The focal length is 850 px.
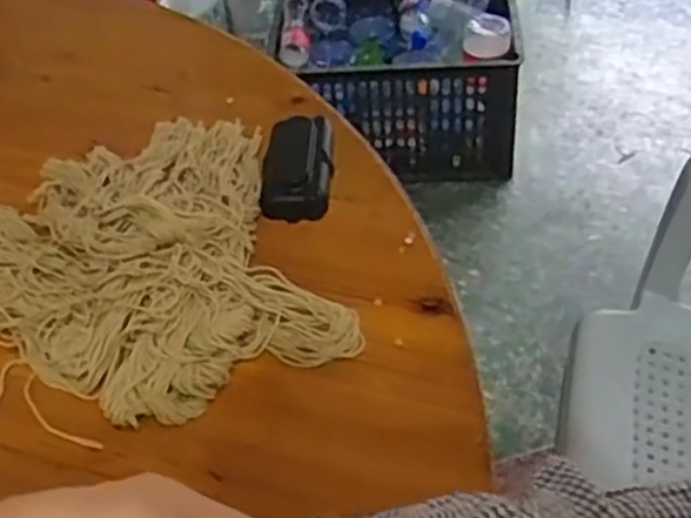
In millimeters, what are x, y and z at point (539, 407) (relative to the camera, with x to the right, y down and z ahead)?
(321, 245, 1405)

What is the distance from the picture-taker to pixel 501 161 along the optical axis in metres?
1.772

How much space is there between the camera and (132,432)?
50.3 centimetres

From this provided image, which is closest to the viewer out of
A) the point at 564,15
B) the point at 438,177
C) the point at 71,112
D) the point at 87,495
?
the point at 87,495

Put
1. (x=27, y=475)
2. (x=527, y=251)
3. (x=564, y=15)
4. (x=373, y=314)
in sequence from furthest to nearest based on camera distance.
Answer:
(x=564, y=15) > (x=527, y=251) > (x=373, y=314) > (x=27, y=475)

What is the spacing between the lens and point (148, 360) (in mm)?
511

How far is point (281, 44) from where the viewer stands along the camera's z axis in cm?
172.0

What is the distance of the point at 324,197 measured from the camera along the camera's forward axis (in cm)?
62.6

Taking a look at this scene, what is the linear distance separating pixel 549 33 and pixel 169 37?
1562 mm

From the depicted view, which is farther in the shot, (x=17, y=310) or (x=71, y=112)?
(x=71, y=112)

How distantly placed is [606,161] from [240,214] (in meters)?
1.386

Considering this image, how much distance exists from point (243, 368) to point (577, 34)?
181.4 cm

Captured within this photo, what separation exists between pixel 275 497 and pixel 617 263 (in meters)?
1.246

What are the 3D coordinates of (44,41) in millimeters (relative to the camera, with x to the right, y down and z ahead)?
(-293, -211, 818)

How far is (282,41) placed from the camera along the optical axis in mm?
1716

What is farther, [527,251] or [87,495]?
[527,251]

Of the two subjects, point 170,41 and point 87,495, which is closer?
point 87,495

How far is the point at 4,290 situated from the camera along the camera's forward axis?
1.859 ft

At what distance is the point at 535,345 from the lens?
4.866 feet

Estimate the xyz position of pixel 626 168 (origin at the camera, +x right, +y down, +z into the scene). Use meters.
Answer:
(0.590, -0.190, 1.792)

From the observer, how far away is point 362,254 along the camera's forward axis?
598 mm

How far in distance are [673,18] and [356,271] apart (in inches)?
73.29

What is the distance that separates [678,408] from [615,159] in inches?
39.92
